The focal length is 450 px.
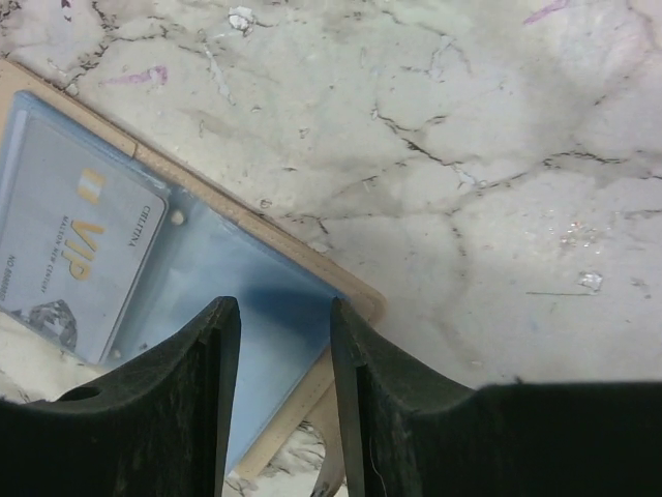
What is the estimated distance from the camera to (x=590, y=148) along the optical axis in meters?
0.126

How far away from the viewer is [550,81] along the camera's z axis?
122 millimetres

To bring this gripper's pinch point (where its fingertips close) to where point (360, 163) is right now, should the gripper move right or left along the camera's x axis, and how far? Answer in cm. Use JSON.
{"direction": "right", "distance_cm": 2.5}

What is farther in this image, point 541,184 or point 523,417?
point 541,184

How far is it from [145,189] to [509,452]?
5.78 inches

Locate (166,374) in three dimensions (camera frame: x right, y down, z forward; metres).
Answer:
(-0.031, 0.023, 0.081)

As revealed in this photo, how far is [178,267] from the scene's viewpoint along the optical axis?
157mm

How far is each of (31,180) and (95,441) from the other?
0.504ft

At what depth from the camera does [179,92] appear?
142mm

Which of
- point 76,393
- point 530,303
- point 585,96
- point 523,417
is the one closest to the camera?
point 523,417

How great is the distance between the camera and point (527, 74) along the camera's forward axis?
0.403 feet

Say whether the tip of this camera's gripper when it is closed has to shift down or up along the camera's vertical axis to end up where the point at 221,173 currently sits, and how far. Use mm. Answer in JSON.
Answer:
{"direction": "up", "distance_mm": 45}

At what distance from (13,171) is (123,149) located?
51 millimetres

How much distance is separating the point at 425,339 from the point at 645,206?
7.4 cm

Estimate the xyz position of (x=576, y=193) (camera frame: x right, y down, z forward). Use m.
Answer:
(0.069, -0.016, 0.131)

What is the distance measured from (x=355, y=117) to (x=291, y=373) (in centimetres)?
9.4

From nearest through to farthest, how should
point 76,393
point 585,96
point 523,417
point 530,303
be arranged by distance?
1. point 523,417
2. point 76,393
3. point 585,96
4. point 530,303

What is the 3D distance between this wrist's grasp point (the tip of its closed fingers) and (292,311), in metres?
0.010

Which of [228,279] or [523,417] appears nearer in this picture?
[523,417]

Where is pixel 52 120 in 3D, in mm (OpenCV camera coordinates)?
(-101, -46, 154)

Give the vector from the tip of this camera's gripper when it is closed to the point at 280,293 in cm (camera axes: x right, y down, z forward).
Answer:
(-0.2, -0.4, 0.8)

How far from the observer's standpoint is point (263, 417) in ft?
0.584

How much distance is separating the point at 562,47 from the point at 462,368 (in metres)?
0.101

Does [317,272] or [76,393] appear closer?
[76,393]

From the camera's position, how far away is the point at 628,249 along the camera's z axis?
133 millimetres

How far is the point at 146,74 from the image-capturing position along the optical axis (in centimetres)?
14.2

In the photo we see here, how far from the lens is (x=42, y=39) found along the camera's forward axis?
14.5 cm
